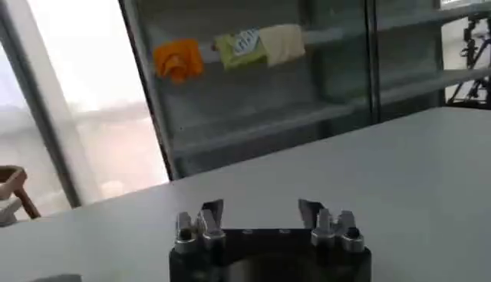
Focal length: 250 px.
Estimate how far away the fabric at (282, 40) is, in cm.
108.3
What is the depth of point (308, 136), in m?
1.588
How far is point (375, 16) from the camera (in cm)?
106.1
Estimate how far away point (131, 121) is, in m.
1.553
